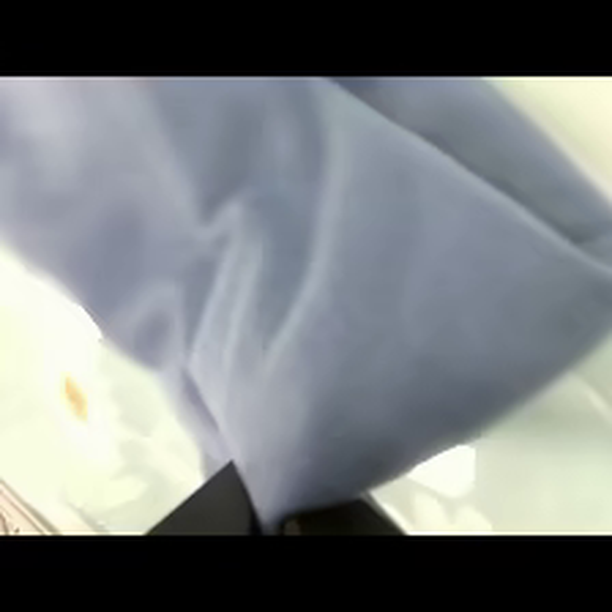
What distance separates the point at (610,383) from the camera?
roughly 178 mm
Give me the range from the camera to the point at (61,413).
roughly 492 mm
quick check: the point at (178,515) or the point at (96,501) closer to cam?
the point at (178,515)
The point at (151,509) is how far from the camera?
roughly 443 mm
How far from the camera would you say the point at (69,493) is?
roughly 527 mm
